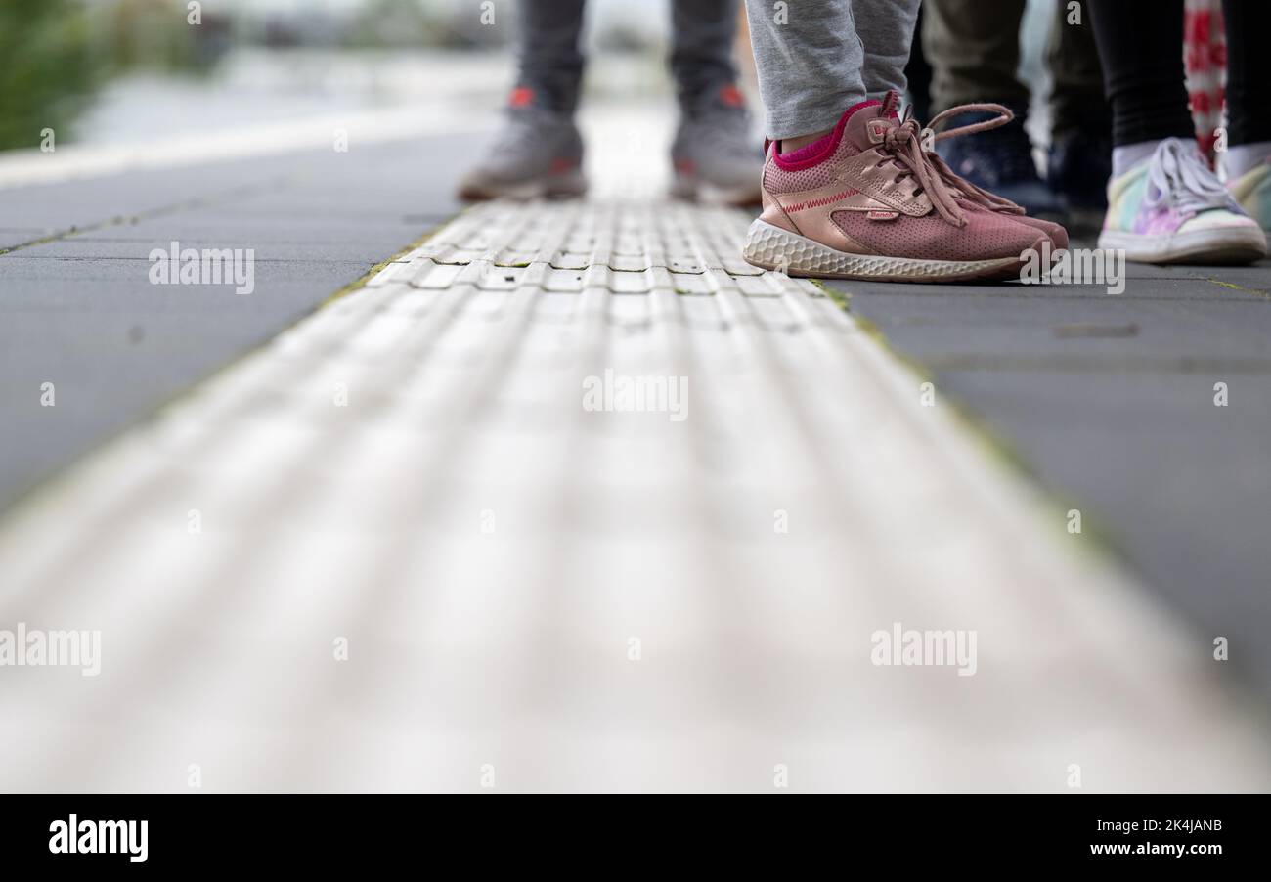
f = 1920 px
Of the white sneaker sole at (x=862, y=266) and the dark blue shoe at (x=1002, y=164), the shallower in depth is the white sneaker sole.
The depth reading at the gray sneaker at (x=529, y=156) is 208.6 cm.
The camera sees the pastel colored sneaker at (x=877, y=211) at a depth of 134.1 cm.
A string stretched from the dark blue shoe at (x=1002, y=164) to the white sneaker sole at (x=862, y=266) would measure 44.0 cm.
